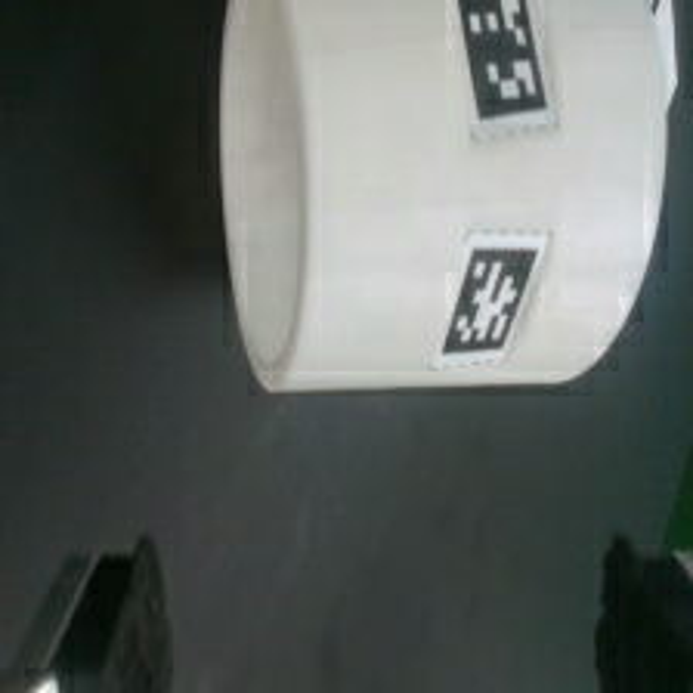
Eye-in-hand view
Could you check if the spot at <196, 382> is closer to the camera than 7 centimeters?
No
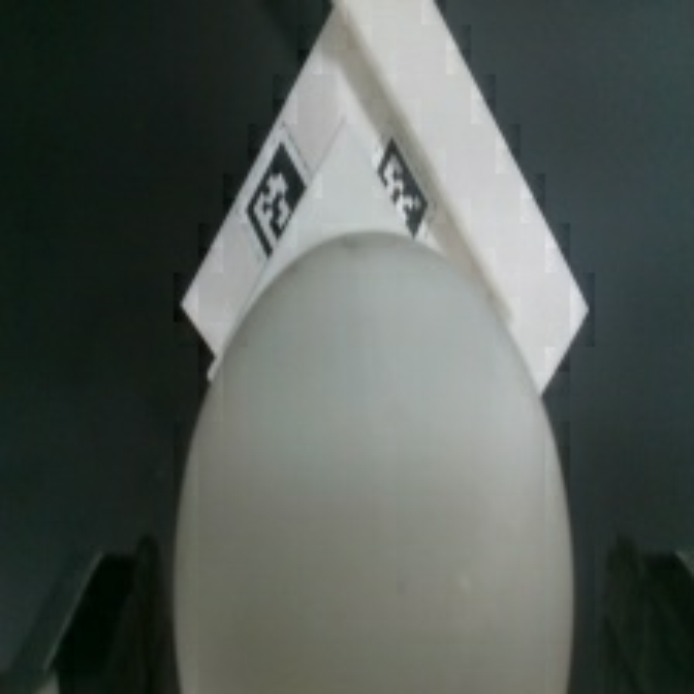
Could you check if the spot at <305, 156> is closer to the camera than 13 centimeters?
No
